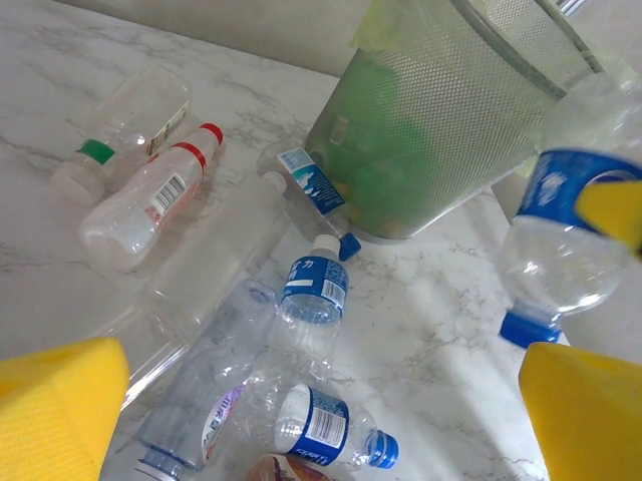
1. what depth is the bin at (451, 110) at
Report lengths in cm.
34.9 cm
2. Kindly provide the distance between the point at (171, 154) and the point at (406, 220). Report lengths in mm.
281 mm
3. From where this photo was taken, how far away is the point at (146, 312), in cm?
30.1 cm
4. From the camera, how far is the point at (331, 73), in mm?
710 mm
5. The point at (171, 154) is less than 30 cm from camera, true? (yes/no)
no
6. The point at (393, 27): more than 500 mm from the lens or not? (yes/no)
no
